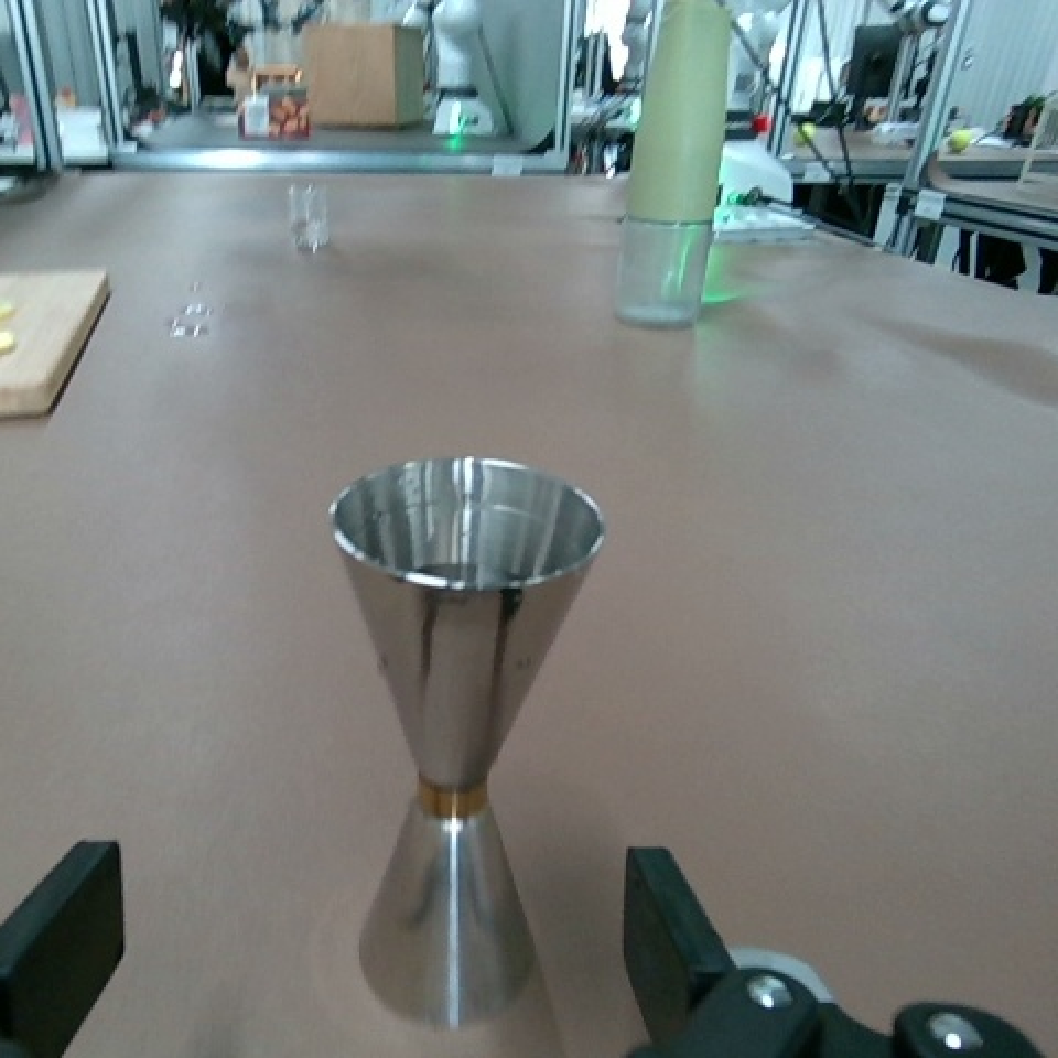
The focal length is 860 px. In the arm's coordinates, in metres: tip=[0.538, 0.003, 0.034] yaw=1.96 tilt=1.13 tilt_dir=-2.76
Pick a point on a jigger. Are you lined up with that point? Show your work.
Jigger: pixel (463, 640)
Going straight down, the gripper lands at: (386, 1004)
Gap right in the image: about 0.016 m
Gap up in the image: about 0.008 m
Image right, in the arm's axes = (cos(yaw), sin(yaw)) = (cos(1.96), sin(1.96)) = (-0.379, 0.925)
Image up, in the arm's axes = (-sin(yaw), cos(yaw)) = (-0.925, -0.379)
Move = gap right * image right + gap up * image up = 0.016 * (-0.379, 0.925) + 0.008 * (-0.925, -0.379) = (-0.013, 0.012) m
New position = tip + move = (0.538, 0.003) + (-0.013, 0.012) = (0.525, 0.015) m
Length of the move = sqrt((-0.013)^2 + 0.012^2) = 0.018 m
Lined up (within 0.02 m)? 0.018 < 0.02, so yes
